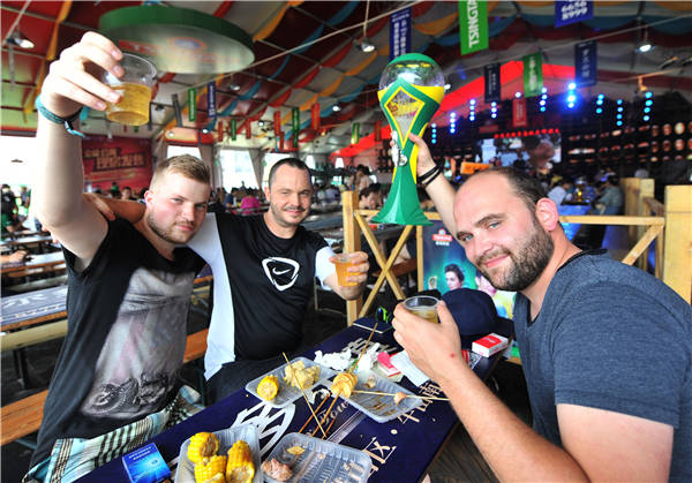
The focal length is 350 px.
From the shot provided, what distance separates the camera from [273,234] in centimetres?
232

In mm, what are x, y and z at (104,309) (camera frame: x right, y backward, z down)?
(-1066, -1544, 300)

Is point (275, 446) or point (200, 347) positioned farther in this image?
point (200, 347)

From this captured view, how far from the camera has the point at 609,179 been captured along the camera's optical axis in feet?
24.7

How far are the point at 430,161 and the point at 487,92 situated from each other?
33.1 feet

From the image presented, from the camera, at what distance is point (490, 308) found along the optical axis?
2111 mm

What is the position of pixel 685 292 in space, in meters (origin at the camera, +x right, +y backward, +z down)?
(2.19, -2.25, 0.33)

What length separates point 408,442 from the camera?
3.78 ft

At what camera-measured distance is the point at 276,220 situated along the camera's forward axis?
2.34 m

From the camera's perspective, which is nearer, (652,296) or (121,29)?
(652,296)

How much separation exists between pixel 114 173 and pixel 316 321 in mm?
16339

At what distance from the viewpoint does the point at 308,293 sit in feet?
7.61

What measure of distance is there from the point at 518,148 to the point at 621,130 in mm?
4159

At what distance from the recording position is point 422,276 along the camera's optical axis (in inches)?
135

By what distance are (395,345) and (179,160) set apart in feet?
4.95

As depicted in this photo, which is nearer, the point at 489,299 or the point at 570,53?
the point at 489,299

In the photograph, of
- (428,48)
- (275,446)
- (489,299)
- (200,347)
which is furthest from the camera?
(428,48)

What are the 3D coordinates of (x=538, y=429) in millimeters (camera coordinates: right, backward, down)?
(688, -1255, 674)

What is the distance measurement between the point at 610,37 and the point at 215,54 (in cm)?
1119

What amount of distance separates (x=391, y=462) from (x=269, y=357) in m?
1.27

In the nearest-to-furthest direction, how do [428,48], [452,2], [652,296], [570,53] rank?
1. [652,296]
2. [452,2]
3. [570,53]
4. [428,48]

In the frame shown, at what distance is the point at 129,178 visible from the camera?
56.3 feet

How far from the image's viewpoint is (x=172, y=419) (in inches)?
69.0
